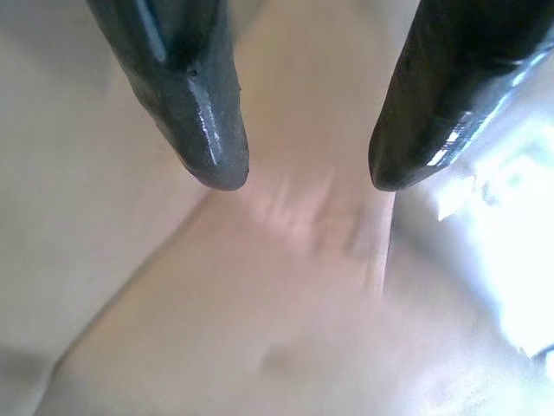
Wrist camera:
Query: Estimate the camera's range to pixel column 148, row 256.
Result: 51 centimetres
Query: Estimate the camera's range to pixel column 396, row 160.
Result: 8 centimetres
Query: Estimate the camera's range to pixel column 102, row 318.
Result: 59 centimetres
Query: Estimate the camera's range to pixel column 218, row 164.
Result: 8 centimetres
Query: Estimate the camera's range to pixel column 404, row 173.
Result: 9 centimetres
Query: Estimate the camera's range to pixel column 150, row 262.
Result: 52 centimetres
